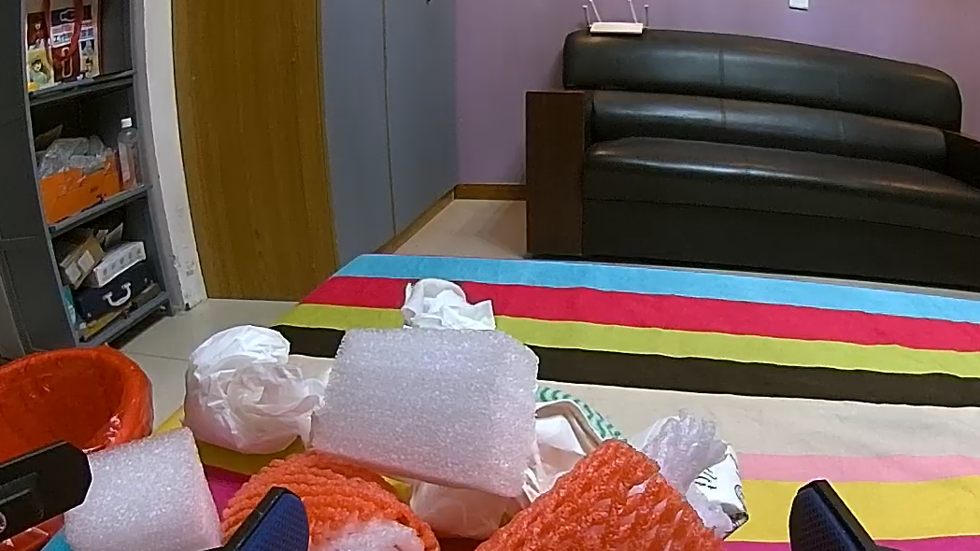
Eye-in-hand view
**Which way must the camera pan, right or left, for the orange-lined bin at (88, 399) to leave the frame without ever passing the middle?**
right

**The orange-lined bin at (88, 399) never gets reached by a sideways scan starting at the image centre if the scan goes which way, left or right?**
right

